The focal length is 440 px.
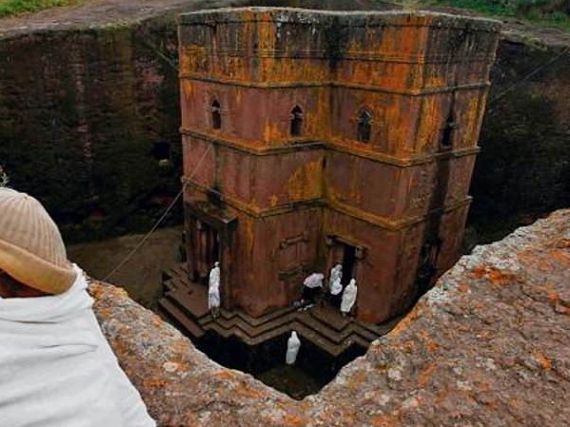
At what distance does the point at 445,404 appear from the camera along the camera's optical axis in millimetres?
1980

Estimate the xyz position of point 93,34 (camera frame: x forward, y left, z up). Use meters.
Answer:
(10.98, 4.94, 4.62)

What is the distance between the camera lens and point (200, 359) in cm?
232

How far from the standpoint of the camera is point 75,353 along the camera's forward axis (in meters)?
1.09

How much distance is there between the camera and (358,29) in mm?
7575

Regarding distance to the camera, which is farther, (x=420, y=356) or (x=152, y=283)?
(x=152, y=283)

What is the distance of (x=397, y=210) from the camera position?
796 centimetres

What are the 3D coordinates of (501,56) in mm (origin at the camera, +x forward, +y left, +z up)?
(12483, -6093, 4432)

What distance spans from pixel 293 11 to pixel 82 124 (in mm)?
7010

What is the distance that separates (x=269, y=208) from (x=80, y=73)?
22.0 ft

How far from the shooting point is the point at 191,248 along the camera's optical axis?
1000cm

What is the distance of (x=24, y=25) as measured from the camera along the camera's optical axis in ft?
36.5

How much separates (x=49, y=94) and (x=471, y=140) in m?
10.0

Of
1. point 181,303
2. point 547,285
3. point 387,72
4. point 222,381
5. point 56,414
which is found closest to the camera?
point 56,414

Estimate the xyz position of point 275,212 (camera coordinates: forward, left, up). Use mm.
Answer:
(8416, 192, 24)

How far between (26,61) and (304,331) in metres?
9.11

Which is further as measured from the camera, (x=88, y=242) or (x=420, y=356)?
(x=88, y=242)

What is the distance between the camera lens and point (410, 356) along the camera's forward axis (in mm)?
2265

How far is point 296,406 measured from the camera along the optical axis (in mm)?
2056

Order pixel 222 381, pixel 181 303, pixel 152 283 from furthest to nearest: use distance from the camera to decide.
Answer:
pixel 152 283 → pixel 181 303 → pixel 222 381

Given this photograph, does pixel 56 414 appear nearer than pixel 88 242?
Yes

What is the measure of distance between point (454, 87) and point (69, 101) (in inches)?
364

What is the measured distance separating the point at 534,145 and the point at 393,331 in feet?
38.8
